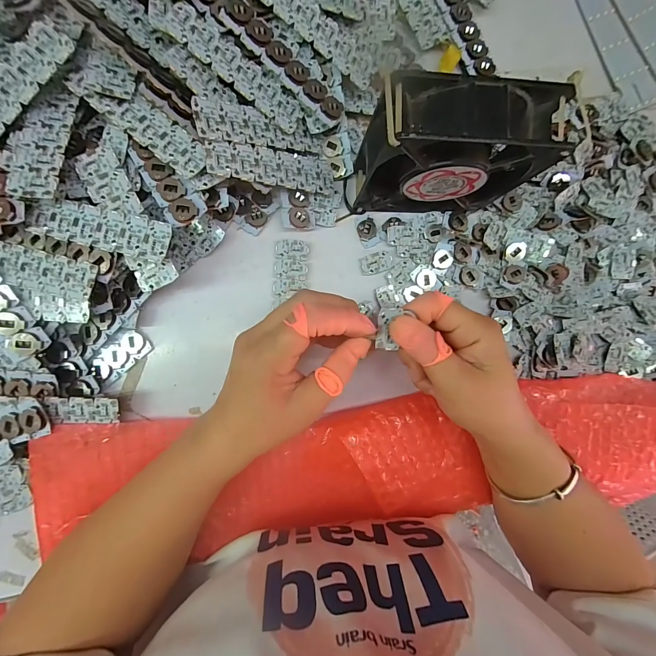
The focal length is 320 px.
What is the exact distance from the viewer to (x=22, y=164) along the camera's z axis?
0.216m

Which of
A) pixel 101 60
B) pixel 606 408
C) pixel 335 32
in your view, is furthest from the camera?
pixel 606 408

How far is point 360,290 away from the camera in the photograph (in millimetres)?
297

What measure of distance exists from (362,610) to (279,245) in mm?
264

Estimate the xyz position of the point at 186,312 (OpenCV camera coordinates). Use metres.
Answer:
(-0.126, -0.013, 0.284)

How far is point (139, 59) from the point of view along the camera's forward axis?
0.219 metres

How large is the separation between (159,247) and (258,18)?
0.625ft

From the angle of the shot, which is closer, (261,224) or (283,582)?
(283,582)

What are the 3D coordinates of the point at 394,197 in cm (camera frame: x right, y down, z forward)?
(5.5, -10.9, 26.7)

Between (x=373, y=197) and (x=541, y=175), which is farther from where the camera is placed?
(x=541, y=175)

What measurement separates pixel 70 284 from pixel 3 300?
5.2 cm

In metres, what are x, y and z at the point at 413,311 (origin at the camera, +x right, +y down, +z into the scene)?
(0.059, -0.011, 0.219)

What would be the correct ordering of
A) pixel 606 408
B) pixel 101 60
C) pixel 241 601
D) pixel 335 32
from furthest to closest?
1. pixel 606 408
2. pixel 335 32
3. pixel 101 60
4. pixel 241 601

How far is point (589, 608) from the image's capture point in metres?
0.247

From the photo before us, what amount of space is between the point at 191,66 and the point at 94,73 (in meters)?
0.065

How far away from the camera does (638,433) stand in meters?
0.288

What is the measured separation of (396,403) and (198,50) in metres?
0.307

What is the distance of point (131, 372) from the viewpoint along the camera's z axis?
0.276m

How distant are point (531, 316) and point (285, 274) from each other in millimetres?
230

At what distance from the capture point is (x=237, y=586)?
0.636 ft

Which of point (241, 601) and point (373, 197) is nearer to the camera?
point (241, 601)

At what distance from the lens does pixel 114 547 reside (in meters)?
0.208

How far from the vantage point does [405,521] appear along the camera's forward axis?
0.256 metres
